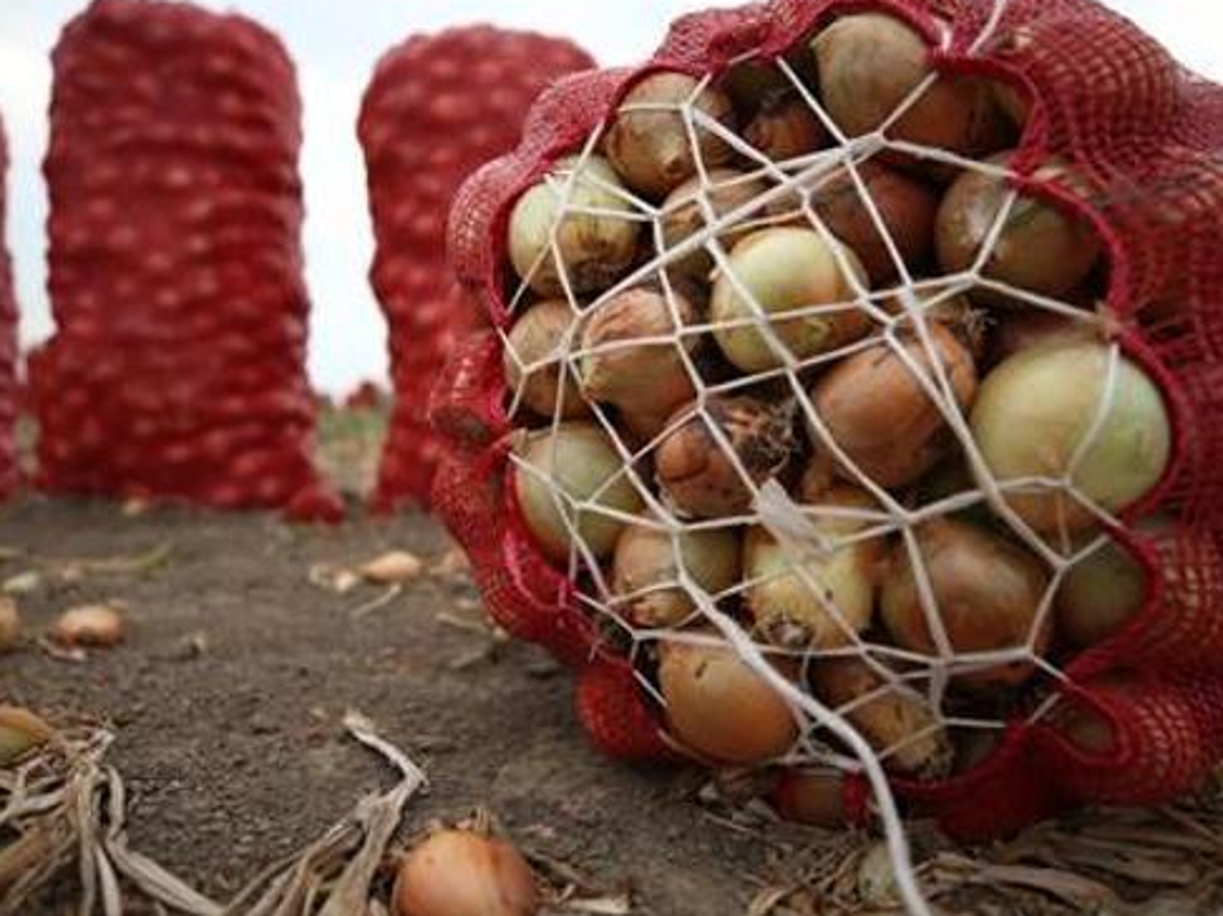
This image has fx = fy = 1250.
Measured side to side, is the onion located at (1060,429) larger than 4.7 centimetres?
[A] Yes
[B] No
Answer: A
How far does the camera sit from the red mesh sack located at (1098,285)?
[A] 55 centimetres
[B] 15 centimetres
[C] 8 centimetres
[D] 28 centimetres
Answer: A
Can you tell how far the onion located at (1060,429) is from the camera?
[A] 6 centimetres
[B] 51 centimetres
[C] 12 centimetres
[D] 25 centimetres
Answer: B
